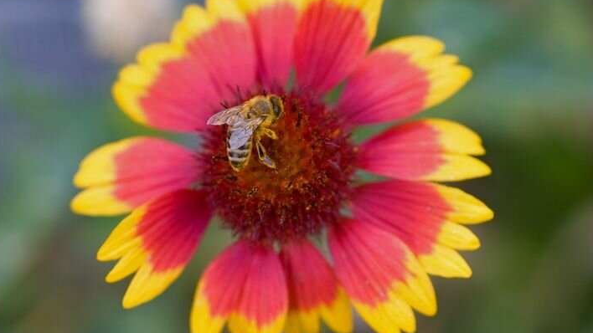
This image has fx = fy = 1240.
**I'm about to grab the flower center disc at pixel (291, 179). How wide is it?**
Around 0.9 inches.

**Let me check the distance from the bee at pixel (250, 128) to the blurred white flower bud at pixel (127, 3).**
Around 4.0 inches.

